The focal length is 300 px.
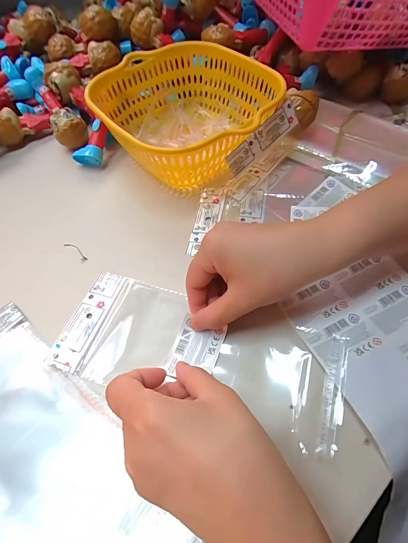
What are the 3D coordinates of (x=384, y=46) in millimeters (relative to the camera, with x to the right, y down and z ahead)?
(230, -287, 383)

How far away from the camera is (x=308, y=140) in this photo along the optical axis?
37.5cm

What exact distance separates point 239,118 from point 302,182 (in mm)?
128

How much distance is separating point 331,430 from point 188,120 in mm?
396

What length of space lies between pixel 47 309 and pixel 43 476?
0.14m

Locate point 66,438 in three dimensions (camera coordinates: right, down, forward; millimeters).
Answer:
(-105, 129, 231)

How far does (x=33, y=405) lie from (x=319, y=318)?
251 mm

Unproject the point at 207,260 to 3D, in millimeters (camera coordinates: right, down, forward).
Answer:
(2, -8, 229)

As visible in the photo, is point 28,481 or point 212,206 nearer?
point 28,481

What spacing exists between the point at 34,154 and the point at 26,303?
0.785 feet

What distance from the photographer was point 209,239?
0.23 m

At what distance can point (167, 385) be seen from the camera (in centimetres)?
23.0

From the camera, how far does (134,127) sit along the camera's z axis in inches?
16.43

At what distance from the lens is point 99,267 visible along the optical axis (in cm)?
31.5

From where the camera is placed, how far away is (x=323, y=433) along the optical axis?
8.77 inches

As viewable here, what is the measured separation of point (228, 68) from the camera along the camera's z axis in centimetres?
39.2

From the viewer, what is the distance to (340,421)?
0.740 ft

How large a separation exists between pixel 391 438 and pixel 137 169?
0.38 m

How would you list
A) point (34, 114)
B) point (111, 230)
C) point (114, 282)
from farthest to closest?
point (34, 114) → point (111, 230) → point (114, 282)

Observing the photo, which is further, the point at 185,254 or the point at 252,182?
the point at 252,182

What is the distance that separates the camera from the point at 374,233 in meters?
0.21

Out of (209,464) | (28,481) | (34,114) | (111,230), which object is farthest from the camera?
(34,114)

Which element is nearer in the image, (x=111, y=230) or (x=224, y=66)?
(x=111, y=230)
